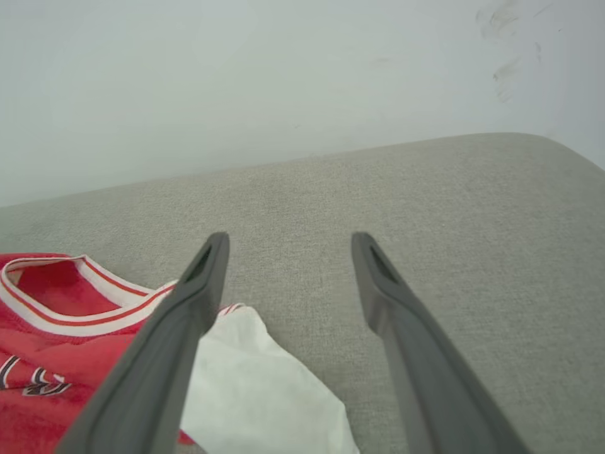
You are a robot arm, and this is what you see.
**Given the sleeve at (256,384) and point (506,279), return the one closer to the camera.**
the sleeve at (256,384)

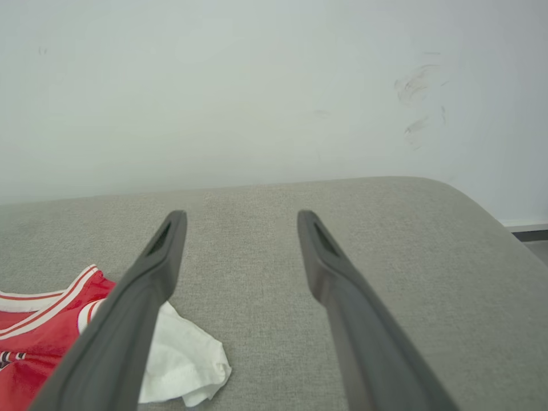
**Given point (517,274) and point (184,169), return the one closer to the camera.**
point (517,274)

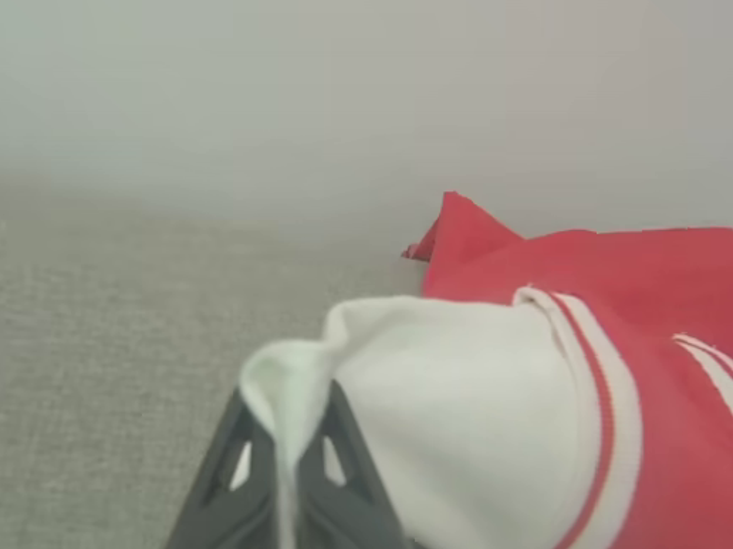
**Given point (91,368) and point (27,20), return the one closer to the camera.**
point (91,368)

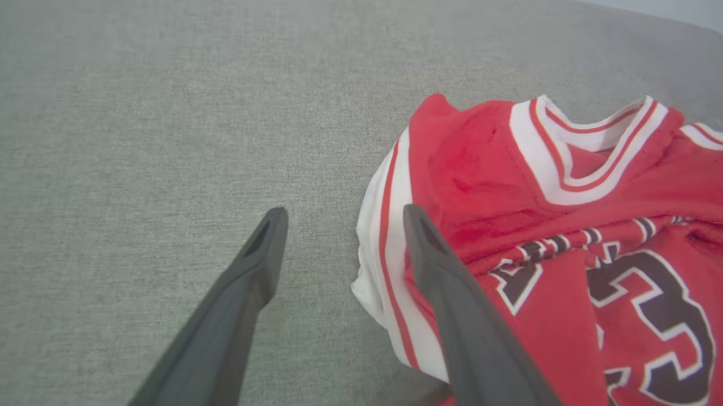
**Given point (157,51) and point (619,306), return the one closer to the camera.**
point (619,306)

